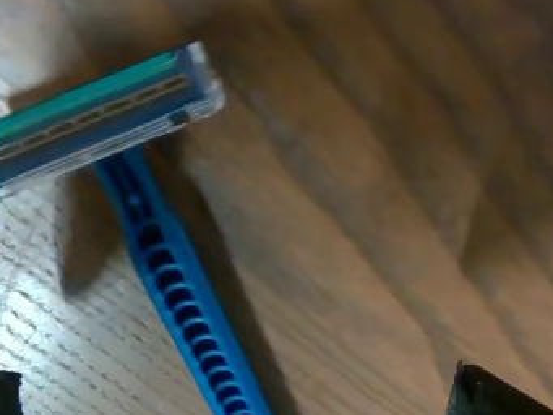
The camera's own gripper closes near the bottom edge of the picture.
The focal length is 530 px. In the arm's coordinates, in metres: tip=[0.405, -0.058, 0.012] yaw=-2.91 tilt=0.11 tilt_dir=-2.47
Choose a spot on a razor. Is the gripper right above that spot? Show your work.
Razor: at (164, 265)
Where the gripper would land: (212, 345)
Error right in the image ≈ -0.009 m
Error up in the image ≈ 0.019 m
Image right, in the arm's axes = (cos(yaw), sin(yaw)) = (cos(-2.91), sin(-2.91)) = (-0.973, -0.230)
Image up, in the arm's axes = (-sin(yaw), cos(yaw)) = (0.230, -0.973)
Move = error right · image right + error up · image up = -0.009 · (-0.973, -0.230) + 0.019 · (0.230, -0.973) = (0.013, -0.016) m
New position = tip + move = (0.405, -0.058) + (0.013, -0.016) = (0.418, -0.074) m
Length of the move = √(0.013² + (-0.016)²) = 0.021 m
Lined up (within 0.02 m)? 0.021 ≥ 0.02, so no
